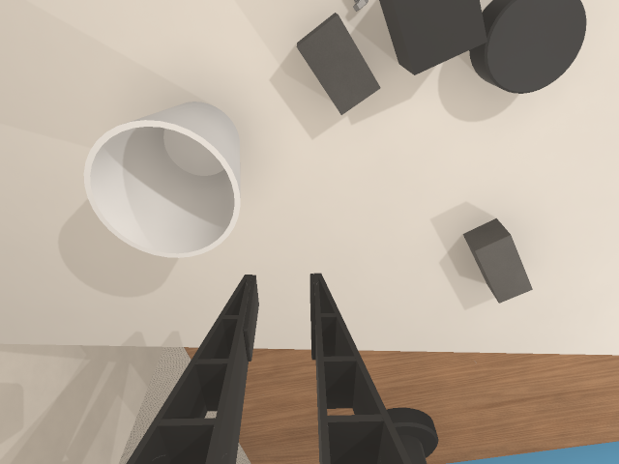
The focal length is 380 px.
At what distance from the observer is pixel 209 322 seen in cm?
36.2

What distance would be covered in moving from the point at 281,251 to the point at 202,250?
111 mm

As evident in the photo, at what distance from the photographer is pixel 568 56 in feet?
0.72

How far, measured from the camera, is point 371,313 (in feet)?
1.18

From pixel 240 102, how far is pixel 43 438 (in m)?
0.53

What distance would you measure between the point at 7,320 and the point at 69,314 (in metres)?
0.06

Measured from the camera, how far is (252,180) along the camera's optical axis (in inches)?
11.27

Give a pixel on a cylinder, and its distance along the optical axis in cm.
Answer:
(529,43), 21.6 cm

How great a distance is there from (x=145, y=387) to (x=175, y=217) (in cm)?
63.7

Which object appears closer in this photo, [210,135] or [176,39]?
[210,135]

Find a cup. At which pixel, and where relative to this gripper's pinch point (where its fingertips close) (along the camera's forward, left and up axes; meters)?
(168,180), offset (0.093, 0.084, 0.060)

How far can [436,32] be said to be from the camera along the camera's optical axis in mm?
200

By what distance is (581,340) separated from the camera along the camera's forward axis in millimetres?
385

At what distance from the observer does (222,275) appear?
0.33 m

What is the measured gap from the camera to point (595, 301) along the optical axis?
1.170 feet

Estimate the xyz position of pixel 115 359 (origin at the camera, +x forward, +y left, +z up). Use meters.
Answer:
(0.674, 0.340, -0.223)

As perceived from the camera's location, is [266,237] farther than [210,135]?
Yes

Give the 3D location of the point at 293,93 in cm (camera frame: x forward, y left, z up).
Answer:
(25.4, 1.1, 9.2)

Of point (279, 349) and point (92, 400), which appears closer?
point (279, 349)

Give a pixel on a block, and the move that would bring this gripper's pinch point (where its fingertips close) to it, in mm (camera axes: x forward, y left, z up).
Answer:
(432,30), offset (33, -75, 130)
